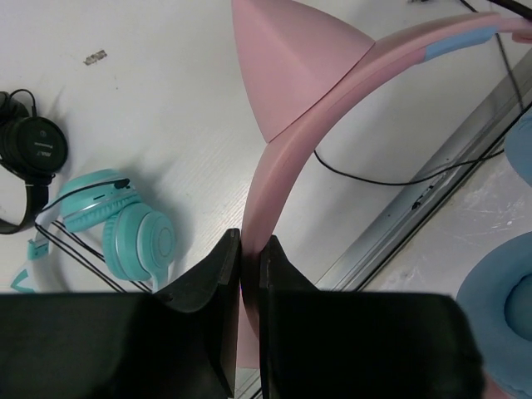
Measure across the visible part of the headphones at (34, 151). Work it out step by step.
True size ≈ 15.7 cm
Endpoints: (34, 97), (34, 219)
Size in pixels = 219 - 97 = 122 px
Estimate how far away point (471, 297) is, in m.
0.166
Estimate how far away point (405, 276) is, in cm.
36.7
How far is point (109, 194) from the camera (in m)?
0.336
